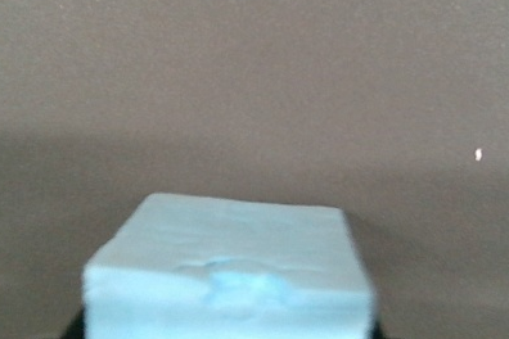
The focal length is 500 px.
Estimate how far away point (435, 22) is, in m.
0.15
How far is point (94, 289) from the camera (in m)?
0.10
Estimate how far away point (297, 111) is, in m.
0.15
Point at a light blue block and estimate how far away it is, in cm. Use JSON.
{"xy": [232, 308], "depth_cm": 10.1}
